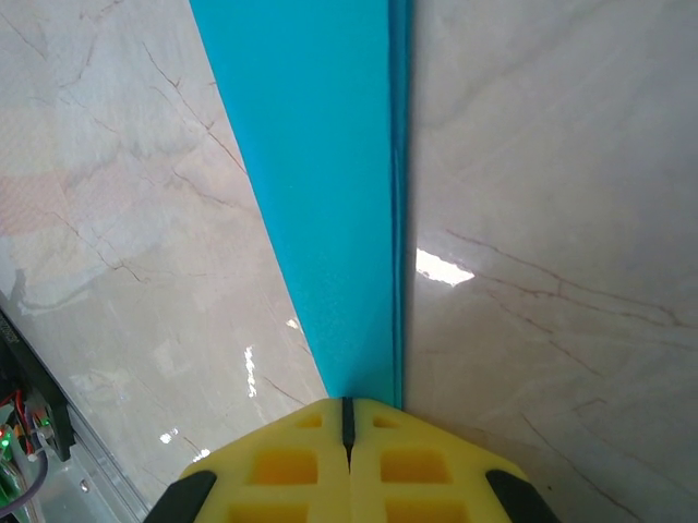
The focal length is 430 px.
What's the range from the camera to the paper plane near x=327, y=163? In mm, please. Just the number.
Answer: 74
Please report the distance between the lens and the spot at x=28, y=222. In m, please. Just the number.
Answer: 0.224
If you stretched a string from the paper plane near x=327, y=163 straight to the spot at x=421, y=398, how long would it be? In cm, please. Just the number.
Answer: 4.7
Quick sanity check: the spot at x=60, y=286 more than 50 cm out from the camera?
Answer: no
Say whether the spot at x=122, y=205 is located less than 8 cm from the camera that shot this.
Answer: no
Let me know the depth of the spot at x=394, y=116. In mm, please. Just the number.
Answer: 66
